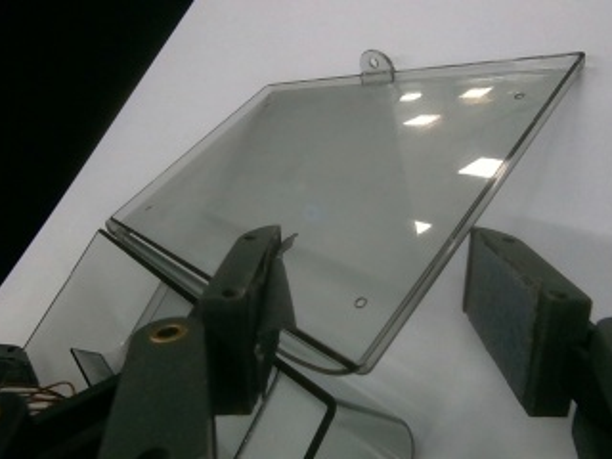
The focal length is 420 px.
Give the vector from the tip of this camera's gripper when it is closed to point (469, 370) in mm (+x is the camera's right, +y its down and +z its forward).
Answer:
(29, 33, 2)

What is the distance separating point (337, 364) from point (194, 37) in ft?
1.365

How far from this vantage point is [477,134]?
0.479ft

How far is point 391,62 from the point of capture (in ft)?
0.644

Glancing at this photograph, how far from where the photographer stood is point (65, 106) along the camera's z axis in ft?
2.484

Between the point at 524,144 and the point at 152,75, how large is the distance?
0.426 m

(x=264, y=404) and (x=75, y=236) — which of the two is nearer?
(x=264, y=404)

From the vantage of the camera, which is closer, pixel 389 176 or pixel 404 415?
pixel 404 415

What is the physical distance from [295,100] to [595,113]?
0.155 metres

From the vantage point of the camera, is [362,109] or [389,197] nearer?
[389,197]

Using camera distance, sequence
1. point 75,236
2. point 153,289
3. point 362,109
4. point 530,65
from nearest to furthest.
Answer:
point 530,65, point 362,109, point 153,289, point 75,236

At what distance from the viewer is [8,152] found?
742 millimetres

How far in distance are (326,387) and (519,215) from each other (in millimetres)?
85

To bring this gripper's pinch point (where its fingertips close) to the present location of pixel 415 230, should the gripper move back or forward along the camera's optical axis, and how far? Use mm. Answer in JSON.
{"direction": "forward", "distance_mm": 31}

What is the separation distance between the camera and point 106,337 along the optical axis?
0.229m

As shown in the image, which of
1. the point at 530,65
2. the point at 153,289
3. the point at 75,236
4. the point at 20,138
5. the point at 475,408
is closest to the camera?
the point at 475,408

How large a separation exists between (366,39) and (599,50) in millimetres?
120

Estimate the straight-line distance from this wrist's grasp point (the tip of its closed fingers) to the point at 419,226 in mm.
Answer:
39

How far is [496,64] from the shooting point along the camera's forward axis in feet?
0.511

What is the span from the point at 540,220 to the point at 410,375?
61 mm

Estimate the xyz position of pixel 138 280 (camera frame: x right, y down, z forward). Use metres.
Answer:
(-0.090, 0.028, 0.232)

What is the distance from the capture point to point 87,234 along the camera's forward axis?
35.8 centimetres

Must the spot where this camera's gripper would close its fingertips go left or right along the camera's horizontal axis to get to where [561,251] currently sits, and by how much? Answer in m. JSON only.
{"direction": "right", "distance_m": 0.055}

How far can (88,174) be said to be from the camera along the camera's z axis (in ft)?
1.429

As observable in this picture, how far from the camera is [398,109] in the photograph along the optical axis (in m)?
0.179

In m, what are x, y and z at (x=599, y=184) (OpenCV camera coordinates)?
(0.084, -0.013, 0.112)

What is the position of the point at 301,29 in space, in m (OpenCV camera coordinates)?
(-0.003, -0.133, 0.276)
